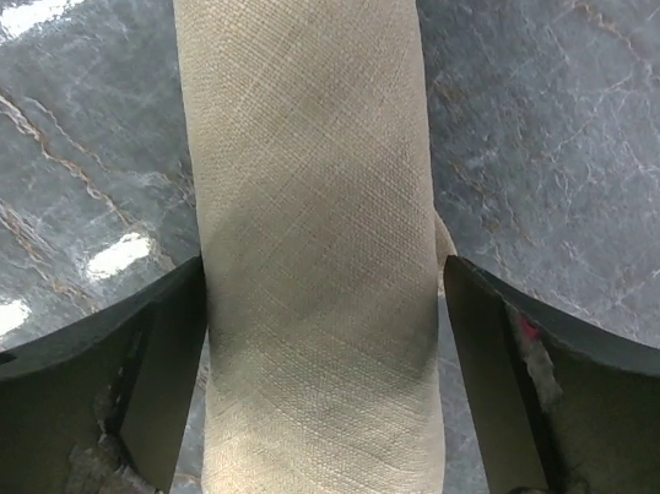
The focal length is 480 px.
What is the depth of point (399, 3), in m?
0.112
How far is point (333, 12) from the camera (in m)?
0.104
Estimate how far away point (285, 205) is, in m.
0.110
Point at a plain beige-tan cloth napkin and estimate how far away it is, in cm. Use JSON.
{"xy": [302, 61], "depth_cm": 10.4}
